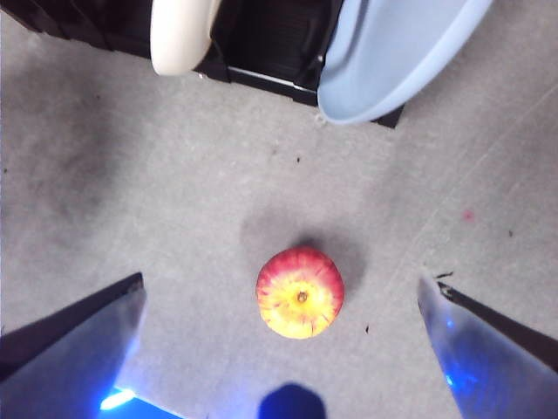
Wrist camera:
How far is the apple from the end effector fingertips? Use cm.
17

